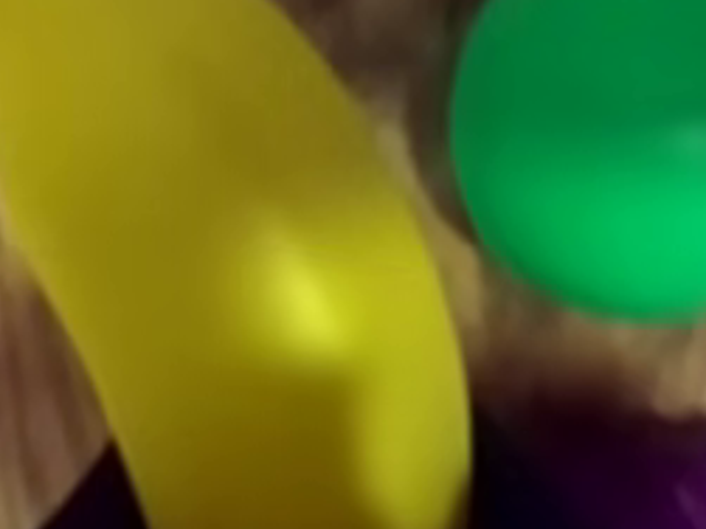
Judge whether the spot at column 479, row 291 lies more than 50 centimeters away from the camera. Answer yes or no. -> No
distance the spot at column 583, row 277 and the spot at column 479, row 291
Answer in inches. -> Estimated: 2.4 inches.
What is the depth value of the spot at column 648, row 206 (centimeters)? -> That's 15.6 centimeters.
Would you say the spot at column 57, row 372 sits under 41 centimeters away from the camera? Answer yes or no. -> Yes
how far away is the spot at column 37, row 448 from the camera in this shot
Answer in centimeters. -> Maybe 23.7 centimeters.
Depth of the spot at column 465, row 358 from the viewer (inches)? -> Around 9.1 inches.
